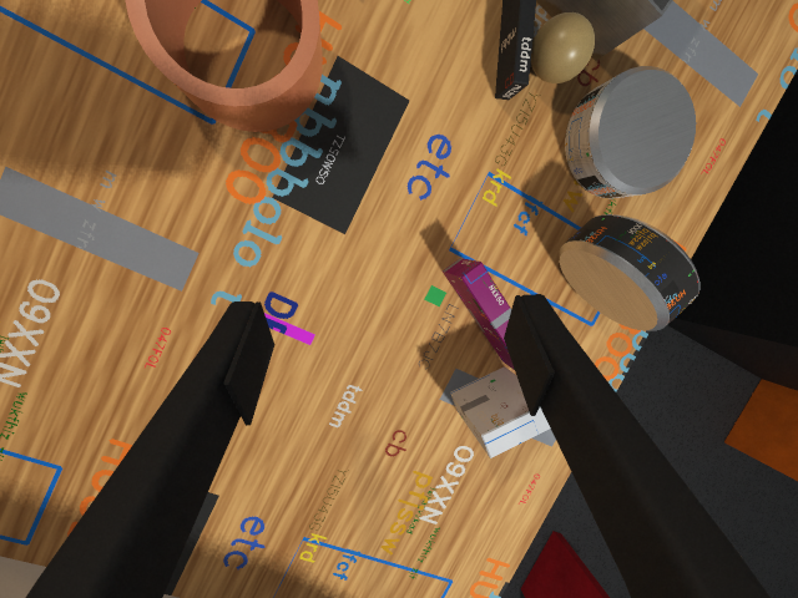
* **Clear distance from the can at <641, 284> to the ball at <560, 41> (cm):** 9.5
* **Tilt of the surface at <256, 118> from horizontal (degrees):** 90
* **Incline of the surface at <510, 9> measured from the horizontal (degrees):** 90
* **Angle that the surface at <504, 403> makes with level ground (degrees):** 90
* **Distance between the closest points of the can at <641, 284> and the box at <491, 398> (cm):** 8.4
